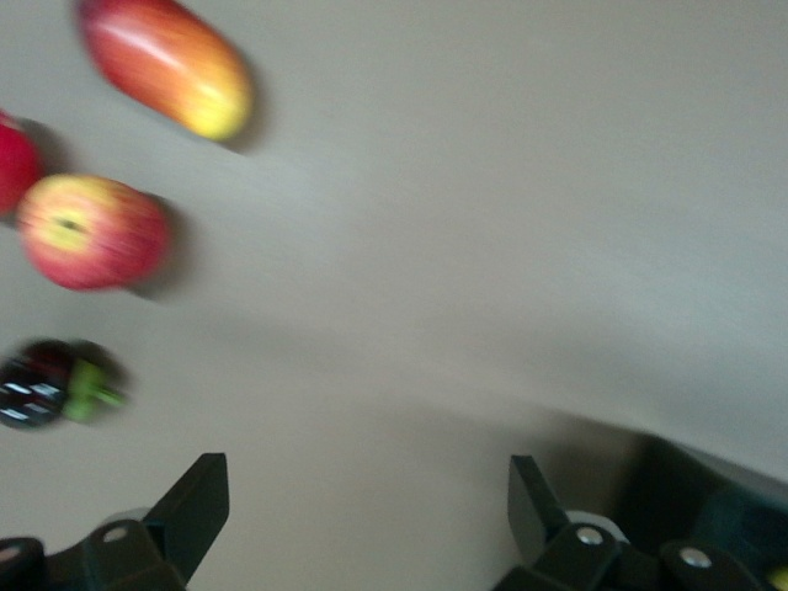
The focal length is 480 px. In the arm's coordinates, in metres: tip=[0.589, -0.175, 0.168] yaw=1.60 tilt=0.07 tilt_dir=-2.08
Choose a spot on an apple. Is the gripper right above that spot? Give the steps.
Apple: pixel (96, 234)
Going straight down, the gripper lands at: (399, 376)
Error right in the picture ≈ -0.173 m
Error up in the picture ≈ 0.099 m
Picture right, in the arm's axes = (cos(yaw), sin(yaw)) = (cos(1.60), sin(1.60)) = (-0.029, 1.000)
Picture up, in the arm's axes = (-sin(yaw), cos(yaw)) = (-1.000, -0.029)
Move = error right × picture right + error up × picture up = -0.173 × (-0.029, 1.000) + 0.099 × (-1.000, -0.029) = (-0.094, -0.176) m
Goal = tip + move = (0.589, -0.175) + (-0.094, -0.176) = (0.495, -0.351) m
Distance to move = √((-0.094)² + (-0.176)²) = 0.200 m
Lined up (within 0.02 m)? 0.200 ≥ 0.02, so no
